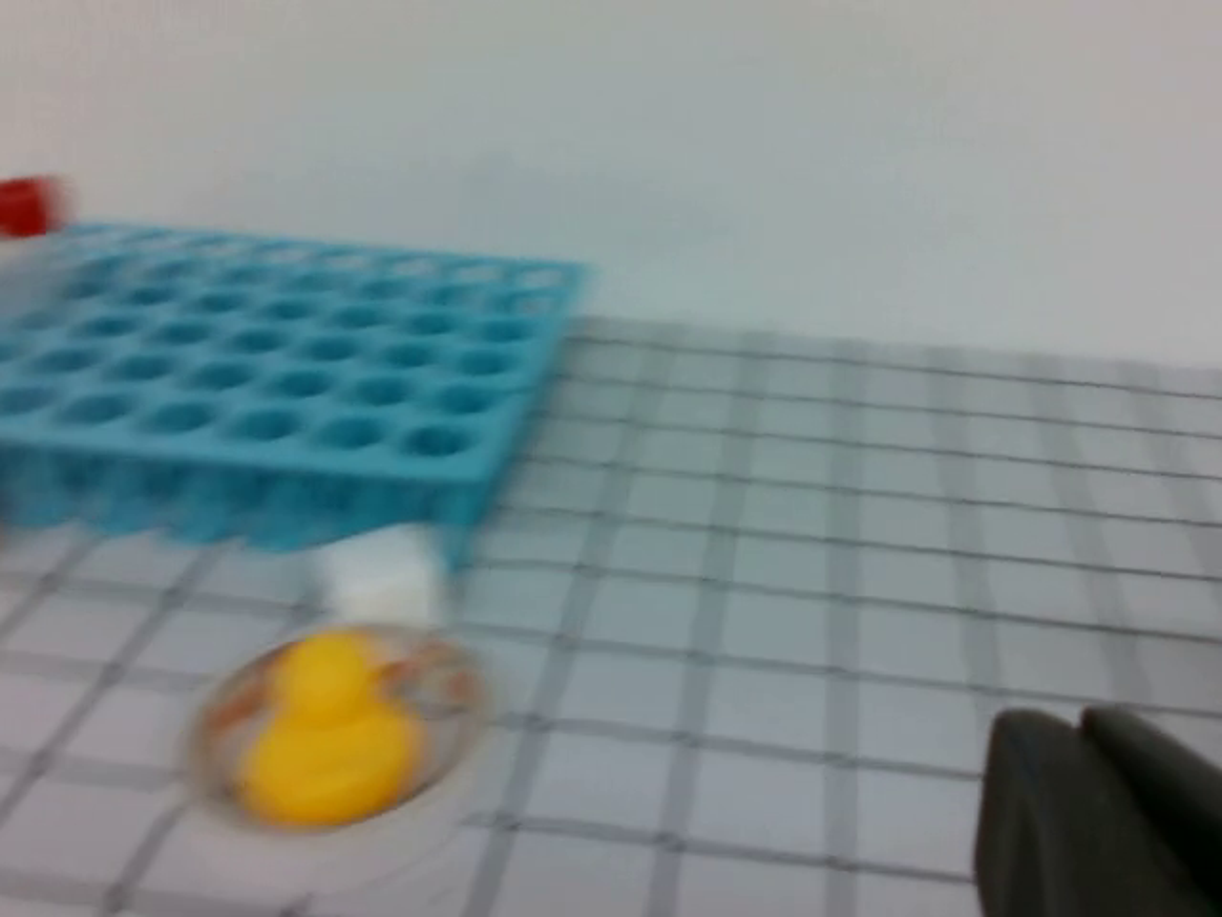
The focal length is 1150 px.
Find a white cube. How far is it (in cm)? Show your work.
Location: (384, 577)
Endpoints: (321, 576), (443, 576)
Span in the image = 443 - 321 = 122 px
Actual span ≈ 4.0 cm
Depth = focal length * actual span / span in the image = 1150 * 4.0 / 122 = 37.7 cm
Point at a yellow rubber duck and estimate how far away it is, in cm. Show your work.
Location: (337, 753)
Endpoints: (307, 826), (370, 647)
Span in the image = sqrt((370 - 307)^2 + (826 - 647)^2) = 190 px
Actual span ≈ 5.1 cm
Depth = focal length * actual span / span in the image = 1150 * 5.1 / 190 = 30.9 cm
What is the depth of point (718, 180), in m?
0.58
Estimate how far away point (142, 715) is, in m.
0.36
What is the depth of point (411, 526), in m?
0.40
